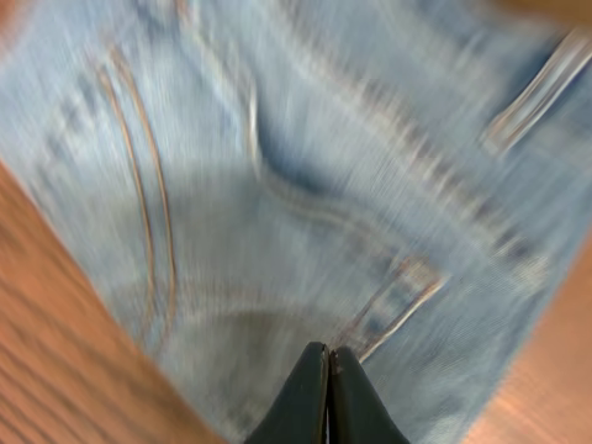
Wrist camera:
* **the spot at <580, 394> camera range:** 162 mm
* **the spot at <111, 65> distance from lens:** 200 mm
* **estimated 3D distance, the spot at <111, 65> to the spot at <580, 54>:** 243 mm
